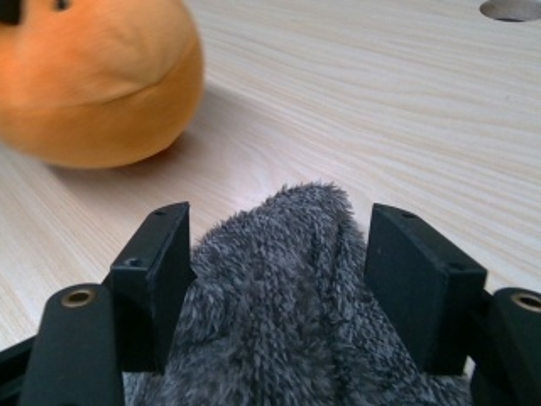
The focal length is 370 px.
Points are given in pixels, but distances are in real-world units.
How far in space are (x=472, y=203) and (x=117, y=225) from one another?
0.187 meters

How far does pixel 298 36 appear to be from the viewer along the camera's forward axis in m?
0.329

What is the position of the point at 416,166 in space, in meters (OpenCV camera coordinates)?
(0.081, -0.020, 0.211)

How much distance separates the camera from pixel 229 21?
36.8 cm

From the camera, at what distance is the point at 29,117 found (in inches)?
6.57

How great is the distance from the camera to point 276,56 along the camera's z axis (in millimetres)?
309

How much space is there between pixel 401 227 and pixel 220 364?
6.9 cm

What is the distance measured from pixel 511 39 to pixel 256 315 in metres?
0.300

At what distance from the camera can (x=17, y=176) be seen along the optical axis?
0.779 ft

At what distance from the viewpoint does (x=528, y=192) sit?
19.2 cm

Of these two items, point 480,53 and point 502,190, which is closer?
point 502,190

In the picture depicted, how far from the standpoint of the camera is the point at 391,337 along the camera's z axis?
0.130 metres

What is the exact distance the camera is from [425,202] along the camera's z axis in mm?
194

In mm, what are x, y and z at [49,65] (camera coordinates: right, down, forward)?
(-100, -63, 159)

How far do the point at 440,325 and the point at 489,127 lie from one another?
19.2 cm

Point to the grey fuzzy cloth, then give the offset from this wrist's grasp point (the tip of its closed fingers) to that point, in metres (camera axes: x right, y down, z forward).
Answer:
(291, 312), offset (0.006, 0.027, 0.002)

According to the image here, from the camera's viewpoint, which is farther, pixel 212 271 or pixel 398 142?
pixel 398 142

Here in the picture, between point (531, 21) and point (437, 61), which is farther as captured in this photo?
point (531, 21)
